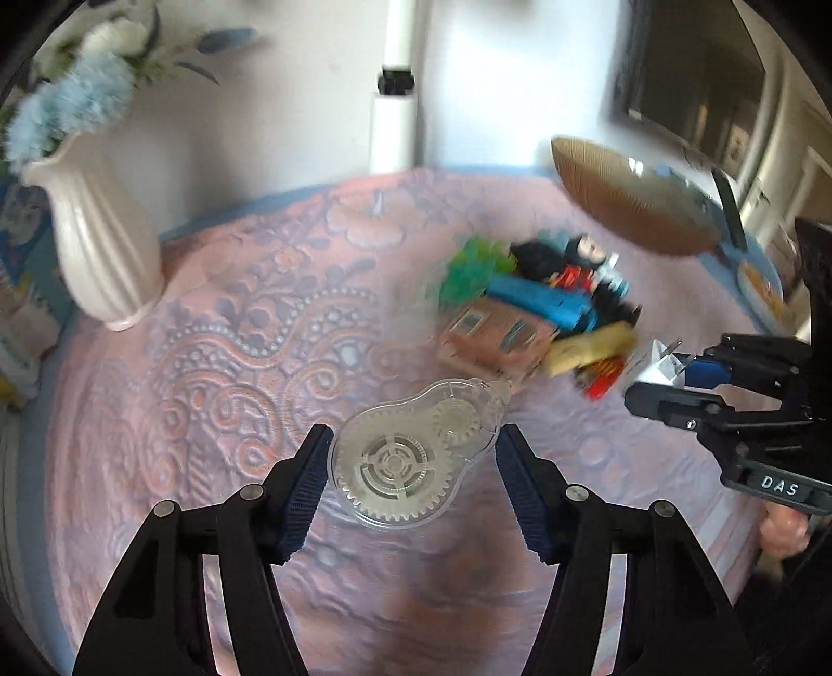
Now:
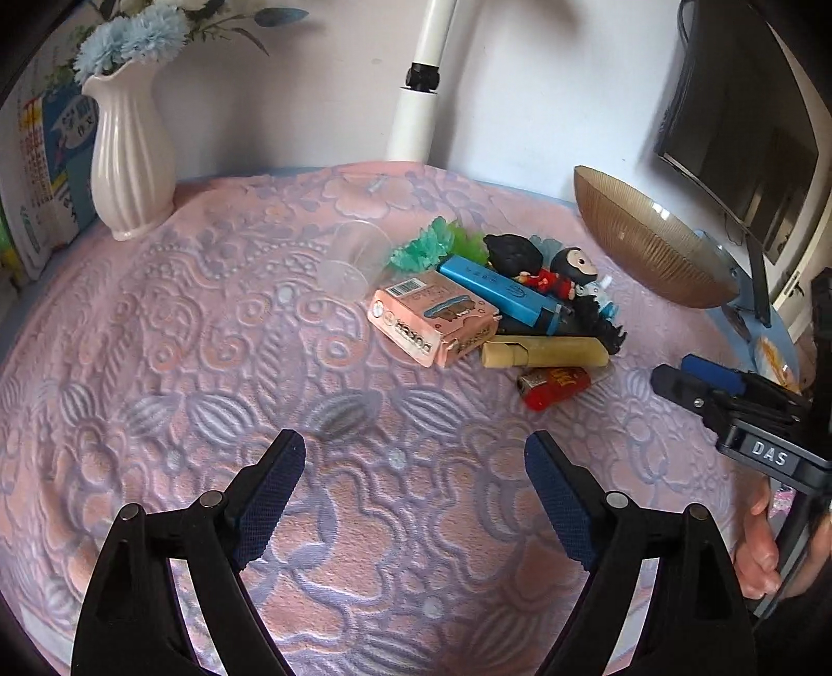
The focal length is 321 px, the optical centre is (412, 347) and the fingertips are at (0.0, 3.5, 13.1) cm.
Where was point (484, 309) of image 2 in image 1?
[545, 329]
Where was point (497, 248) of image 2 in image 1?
[526, 257]
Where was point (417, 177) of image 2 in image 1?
[410, 185]
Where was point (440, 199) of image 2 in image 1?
[444, 206]
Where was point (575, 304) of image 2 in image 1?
[598, 293]
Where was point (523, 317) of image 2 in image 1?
[567, 322]
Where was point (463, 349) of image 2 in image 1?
[537, 370]
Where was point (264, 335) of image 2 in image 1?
[352, 405]
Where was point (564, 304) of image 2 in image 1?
[591, 297]
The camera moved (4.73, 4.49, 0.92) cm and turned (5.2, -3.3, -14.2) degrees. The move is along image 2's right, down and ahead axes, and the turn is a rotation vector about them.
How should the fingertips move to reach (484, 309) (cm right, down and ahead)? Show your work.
Same point in image 1: (545, 329)
Lens distortion: small
Without the rotation = (545, 329) rotated by (-5.2, 3.3, 14.2) degrees = (564, 394)
Shift in y = 394 − 309 = 85 px
Pixels from centre = 394 − 347 = 47 px
Depth = (focal length × move down − pixels from centre × move ahead) ÷ shift = (321 × 4.49 − 47 × 0.92) ÷ 85 = (1441.29 − 43.24) ÷ 85 = 1398.05 ÷ 85 = 16.4 cm
Right of the camera = (x − centre x) × depth ÷ focal length = (484 − 412) × 16.4 ÷ 321 = 3.7 cm
Down from the camera = (y − centre y) × depth ÷ focal length = (309 − 347) × 16.4 ÷ 321 = -1.9 cm
From the fingertips = (right, down, depth) − fingertips = (3.7, -1.9, 16.4) − (0.0, 3.5, 13.1) = (3.7, -5.4, 3.3) cm
Between the fingers? no
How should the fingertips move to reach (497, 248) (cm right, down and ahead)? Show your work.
Same point in image 1: (526, 257)
Lens distortion: small
Without the rotation = (526, 257) rotated by (-5.2, 3.3, 14.2) degrees = (560, 319)
Shift in y = 319 − 248 = 71 px
Pixels from centre = 319 − 347 = -28 px
Depth = (focal length × move down − pixels from centre × move ahead) ÷ shift = (321 × 4.49 − (-28) × 0.92) ÷ 71 = (1441.29 − (-25.76)) ÷ 71 = 1467.05 ÷ 71 = 20.7 cm
Right of the camera ≈ 5.8 cm
Down from the camera ≈ -6.8 cm
From the fingertips = (right, down, depth) − fingertips = (5.8, -6.8, 20.7) − (0.0, 3.5, 13.1) = (5.8, -10.3, 7.6) cm
Between the fingers? no
